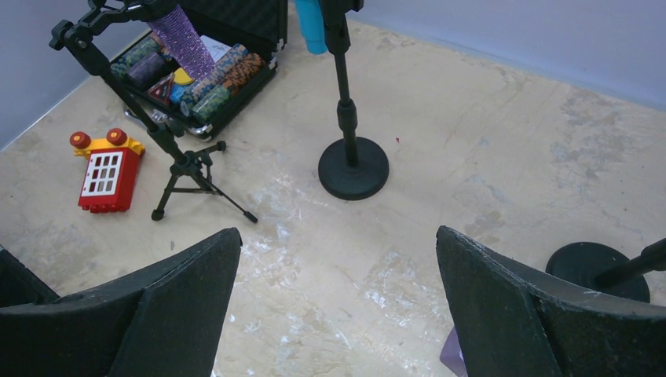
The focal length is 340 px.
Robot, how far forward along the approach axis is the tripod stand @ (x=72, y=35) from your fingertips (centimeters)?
20.7 cm
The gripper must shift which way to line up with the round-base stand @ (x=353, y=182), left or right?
right
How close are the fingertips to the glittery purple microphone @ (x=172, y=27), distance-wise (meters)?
0.322 m
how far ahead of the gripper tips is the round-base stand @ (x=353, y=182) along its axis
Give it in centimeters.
27.8 cm
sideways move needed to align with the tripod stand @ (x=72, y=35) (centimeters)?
left by 22.1 cm
